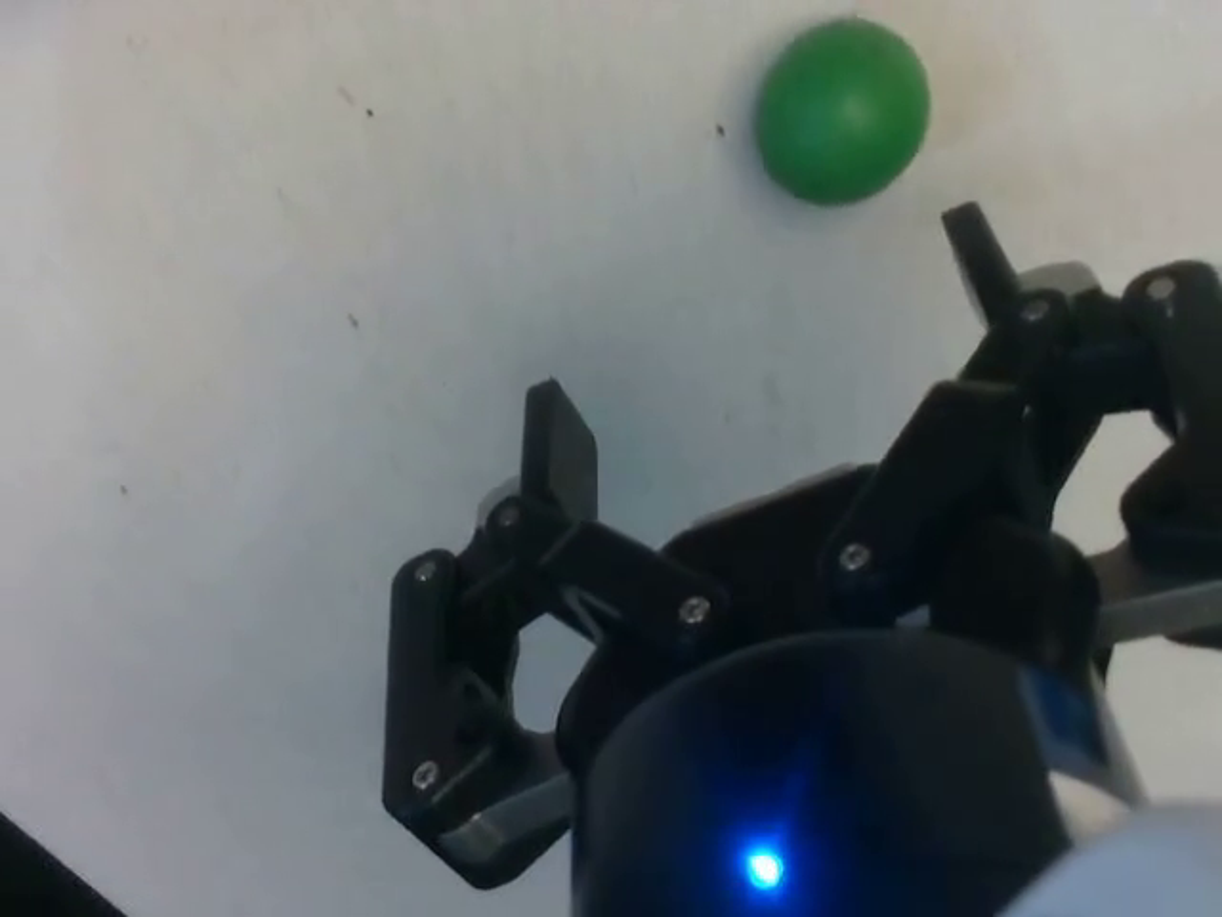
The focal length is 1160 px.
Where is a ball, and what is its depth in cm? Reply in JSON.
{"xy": [841, 109], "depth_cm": 27.5}
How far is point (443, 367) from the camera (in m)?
0.372
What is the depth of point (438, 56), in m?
0.313
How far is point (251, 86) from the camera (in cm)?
32.0
